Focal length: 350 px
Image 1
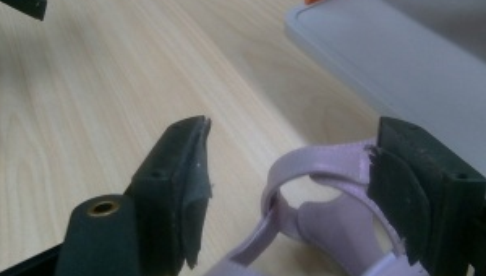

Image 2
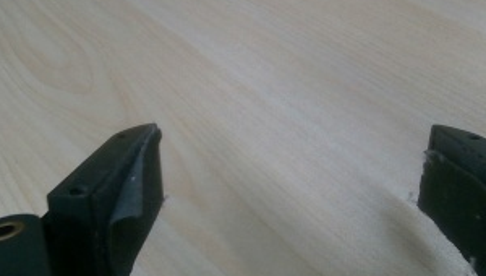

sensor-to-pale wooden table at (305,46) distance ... 15.0 cm
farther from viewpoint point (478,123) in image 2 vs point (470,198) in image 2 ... point (478,123) in image 2
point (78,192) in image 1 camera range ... 21.9 cm
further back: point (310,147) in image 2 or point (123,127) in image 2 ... point (123,127) in image 2
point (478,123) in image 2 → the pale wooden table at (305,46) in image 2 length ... 7.3 cm
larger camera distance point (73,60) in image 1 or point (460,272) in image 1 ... point (73,60) in image 1
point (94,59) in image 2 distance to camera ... 17.2 cm
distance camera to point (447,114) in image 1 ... 21.8 cm
